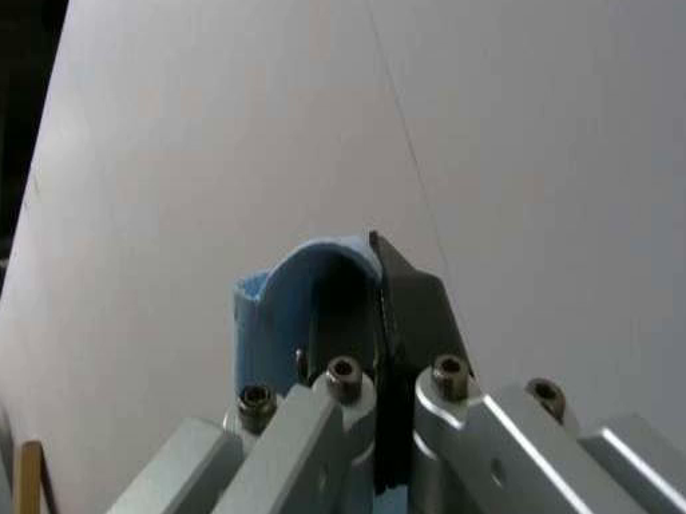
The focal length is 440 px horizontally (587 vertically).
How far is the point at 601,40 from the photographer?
45.7 centimetres

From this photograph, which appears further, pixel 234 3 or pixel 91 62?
pixel 91 62

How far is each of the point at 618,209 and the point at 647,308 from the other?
8.3 cm

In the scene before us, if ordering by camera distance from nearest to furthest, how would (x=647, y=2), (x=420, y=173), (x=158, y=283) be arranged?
(x=647, y=2) → (x=420, y=173) → (x=158, y=283)

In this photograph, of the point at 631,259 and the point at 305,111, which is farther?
the point at 305,111

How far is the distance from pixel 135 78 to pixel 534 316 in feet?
3.58

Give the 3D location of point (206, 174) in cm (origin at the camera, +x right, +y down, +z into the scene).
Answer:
(-31.6, -14.2, 98.9)

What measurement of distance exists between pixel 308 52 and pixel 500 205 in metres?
0.38

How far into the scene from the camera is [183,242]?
43.80 inches

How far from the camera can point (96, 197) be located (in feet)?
4.90

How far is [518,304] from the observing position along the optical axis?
556 mm

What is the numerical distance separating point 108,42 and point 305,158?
2.751 ft

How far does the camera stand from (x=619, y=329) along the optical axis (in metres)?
0.48

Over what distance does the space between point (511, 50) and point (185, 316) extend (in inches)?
37.74

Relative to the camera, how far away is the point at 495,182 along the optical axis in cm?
55.3

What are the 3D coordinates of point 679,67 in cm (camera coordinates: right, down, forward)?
(31.6, -13.3, 41.9)

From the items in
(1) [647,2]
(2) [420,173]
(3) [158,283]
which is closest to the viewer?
(1) [647,2]

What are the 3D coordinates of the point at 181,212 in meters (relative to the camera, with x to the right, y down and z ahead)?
(-0.417, -0.086, 1.098)

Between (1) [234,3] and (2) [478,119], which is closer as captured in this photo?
(2) [478,119]

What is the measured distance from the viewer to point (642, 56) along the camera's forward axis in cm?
43.6

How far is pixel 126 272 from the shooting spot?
4.634 ft

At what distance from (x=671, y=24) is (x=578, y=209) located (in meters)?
0.15

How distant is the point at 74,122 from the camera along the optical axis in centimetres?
153.7
